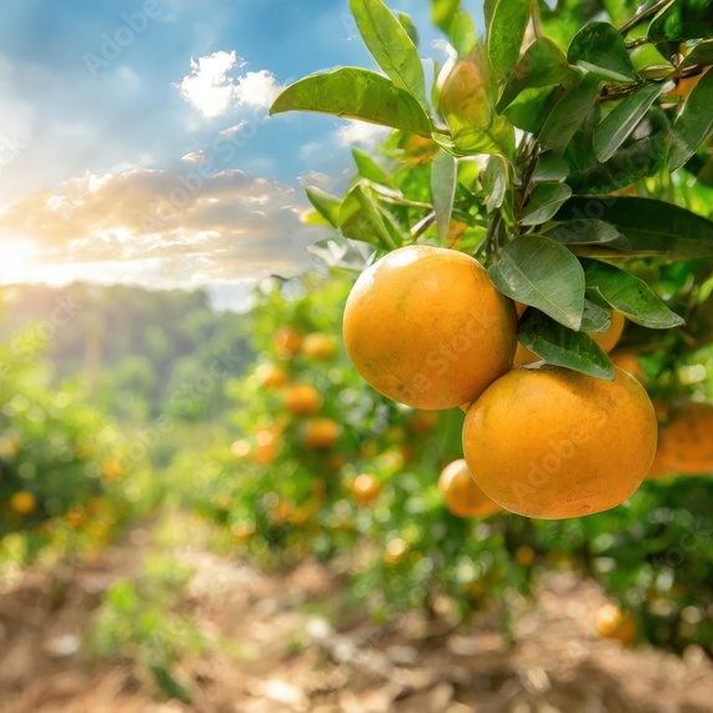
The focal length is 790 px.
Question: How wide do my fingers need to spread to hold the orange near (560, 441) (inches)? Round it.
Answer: 3 in

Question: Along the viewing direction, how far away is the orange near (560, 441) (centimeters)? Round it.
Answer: 29 cm

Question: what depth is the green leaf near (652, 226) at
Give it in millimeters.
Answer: 341 mm

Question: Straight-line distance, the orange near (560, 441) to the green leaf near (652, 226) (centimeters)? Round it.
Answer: 11 cm

